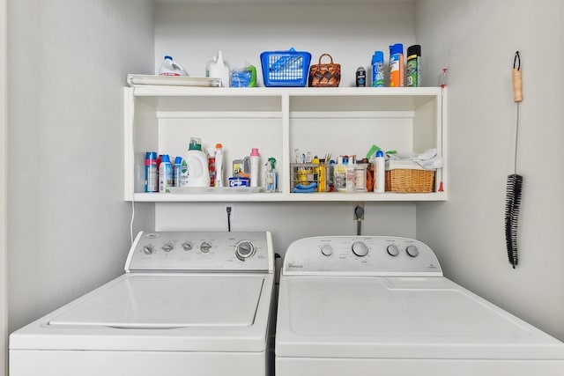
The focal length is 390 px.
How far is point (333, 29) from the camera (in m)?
1.94
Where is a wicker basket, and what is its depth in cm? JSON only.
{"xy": [409, 179], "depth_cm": 161.4}
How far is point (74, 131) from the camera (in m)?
1.31
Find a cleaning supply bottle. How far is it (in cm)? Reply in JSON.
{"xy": [197, 165], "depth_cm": 172.3}
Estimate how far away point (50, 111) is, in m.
1.20
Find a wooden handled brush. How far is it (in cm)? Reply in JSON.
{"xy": [514, 178], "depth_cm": 115.8}
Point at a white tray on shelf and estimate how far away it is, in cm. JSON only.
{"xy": [214, 189], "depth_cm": 166.0}
